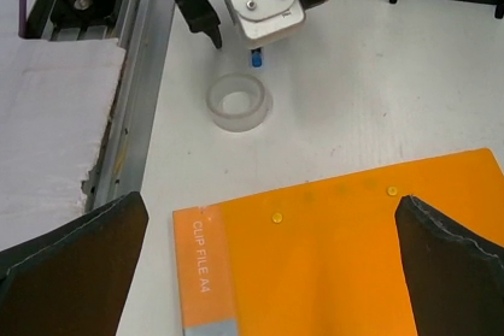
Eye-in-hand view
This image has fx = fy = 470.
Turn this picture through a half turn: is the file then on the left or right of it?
left
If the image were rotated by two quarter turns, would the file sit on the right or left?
left
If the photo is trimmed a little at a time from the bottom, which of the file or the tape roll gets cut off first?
the file
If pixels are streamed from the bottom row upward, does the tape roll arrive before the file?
no
